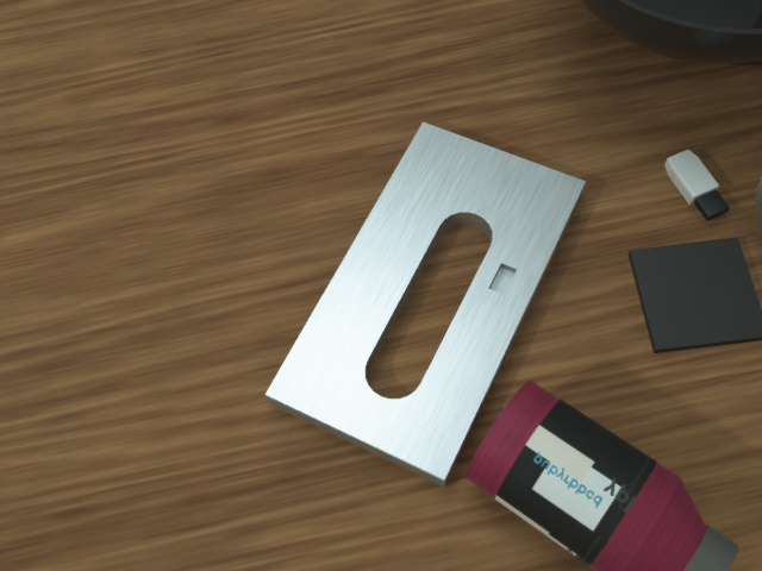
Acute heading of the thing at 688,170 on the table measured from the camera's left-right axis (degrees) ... 66
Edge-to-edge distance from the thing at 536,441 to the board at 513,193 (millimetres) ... 9
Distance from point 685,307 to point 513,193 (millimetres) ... 99
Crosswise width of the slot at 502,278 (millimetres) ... 8
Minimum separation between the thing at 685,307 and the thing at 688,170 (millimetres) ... 12
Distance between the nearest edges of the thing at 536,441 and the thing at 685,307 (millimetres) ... 57
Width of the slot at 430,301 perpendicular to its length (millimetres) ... 27
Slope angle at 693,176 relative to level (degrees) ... 0
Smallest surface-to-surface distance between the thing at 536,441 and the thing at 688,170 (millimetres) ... 132
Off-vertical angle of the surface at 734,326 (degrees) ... 90
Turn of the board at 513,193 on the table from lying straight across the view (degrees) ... 63
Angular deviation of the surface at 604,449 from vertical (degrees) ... 63
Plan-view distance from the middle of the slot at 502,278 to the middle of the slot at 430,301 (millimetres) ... 36
